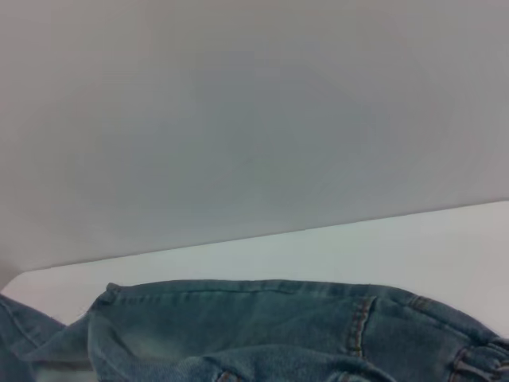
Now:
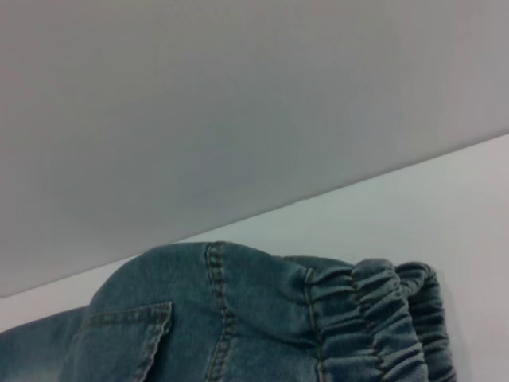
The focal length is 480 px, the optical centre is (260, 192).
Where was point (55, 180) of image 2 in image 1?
[246, 155]
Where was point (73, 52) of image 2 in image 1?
[291, 44]
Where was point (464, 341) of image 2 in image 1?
out of view
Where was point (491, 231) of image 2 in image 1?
out of view
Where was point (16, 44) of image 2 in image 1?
[243, 33]
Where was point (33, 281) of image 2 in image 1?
[206, 241]
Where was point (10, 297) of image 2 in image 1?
[184, 251]
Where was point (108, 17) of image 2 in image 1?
[330, 14]
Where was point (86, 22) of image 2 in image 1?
[309, 17]
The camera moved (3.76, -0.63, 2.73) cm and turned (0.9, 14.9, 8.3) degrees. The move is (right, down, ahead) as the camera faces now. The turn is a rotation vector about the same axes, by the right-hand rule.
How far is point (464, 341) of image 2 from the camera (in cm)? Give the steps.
Same point in image 1: out of view, so can't triangulate
Depth by eye ≈ 24.0 cm
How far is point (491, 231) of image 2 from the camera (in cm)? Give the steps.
Same point in image 1: out of view, so can't triangulate
Depth by eye ≈ 27.7 cm
